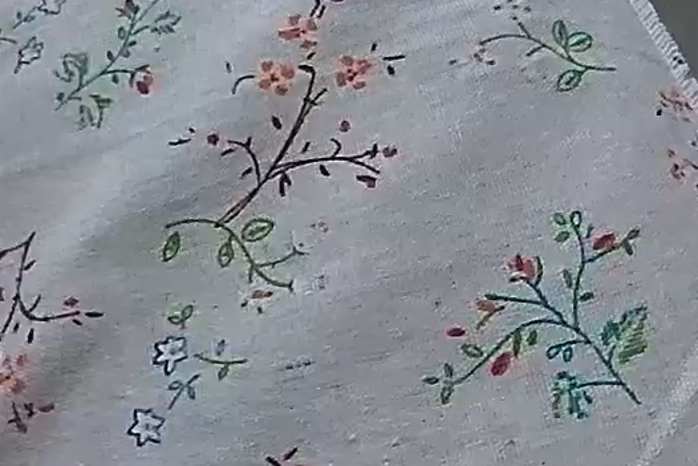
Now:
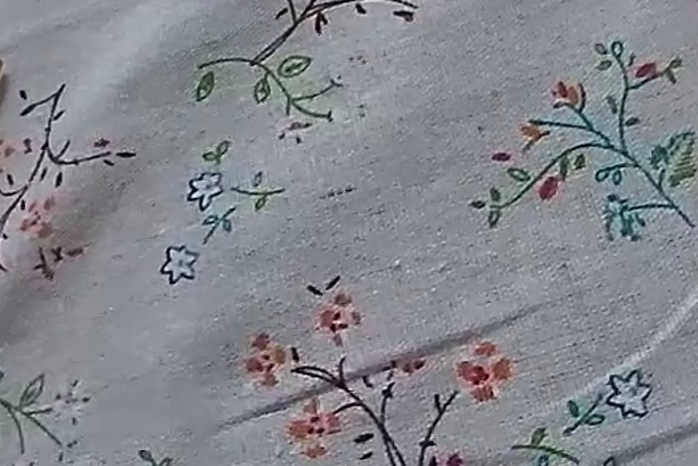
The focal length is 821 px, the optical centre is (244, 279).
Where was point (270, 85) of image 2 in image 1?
[233, 249]
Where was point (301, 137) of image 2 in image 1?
[263, 306]
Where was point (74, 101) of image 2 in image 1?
[44, 253]
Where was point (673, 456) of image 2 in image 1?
out of view
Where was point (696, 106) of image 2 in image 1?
[650, 279]
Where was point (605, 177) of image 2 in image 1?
[556, 354]
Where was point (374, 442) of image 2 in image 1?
out of view
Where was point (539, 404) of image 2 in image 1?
out of view
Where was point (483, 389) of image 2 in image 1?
out of view
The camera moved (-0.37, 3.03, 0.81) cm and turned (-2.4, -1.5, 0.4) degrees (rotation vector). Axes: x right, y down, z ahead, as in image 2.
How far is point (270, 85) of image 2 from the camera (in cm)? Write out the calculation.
In image 1: (233, 249)
Lens distortion: small
Without the rotation = (233, 249) rotated by (2.4, 1.5, -0.4) degrees = (254, 214)
Parallax in y = 214 − 85 = 129 px
Pixels from centre = 214 − 279 = -65 px
Depth = (focal length × move down − pixels from centre × move ahead) ÷ parallax = (821 × 3.03 − (-65) × 0.81) ÷ 129 = (2487.63 − (-52.65)) ÷ 129 = 2540.28 ÷ 129 = 19.7 cm
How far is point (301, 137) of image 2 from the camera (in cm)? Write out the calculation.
In image 1: (263, 306)
Lens distortion: small
Without the rotation = (263, 306) rotated by (2.4, 1.5, -0.4) degrees = (285, 271)
Parallax in y = 271 − 137 = 134 px
Pixels from centre = 271 − 279 = -8 px
Depth = (focal length × move down − pixels from centre × move ahead) ÷ parallax = (821 × 3.03 − (-8) × 0.81) ÷ 134 = (2487.63 − (-6.48)) ÷ 134 = 2494.11 ÷ 134 = 18.6 cm
